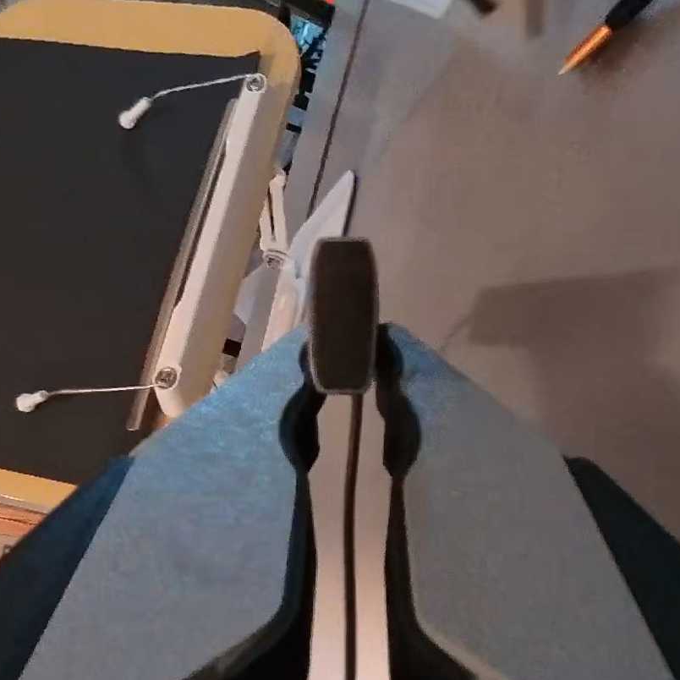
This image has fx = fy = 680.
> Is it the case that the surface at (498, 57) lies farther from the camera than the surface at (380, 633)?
Yes
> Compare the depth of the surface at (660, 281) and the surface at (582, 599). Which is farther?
The surface at (660, 281)
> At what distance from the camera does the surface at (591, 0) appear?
25.8 cm
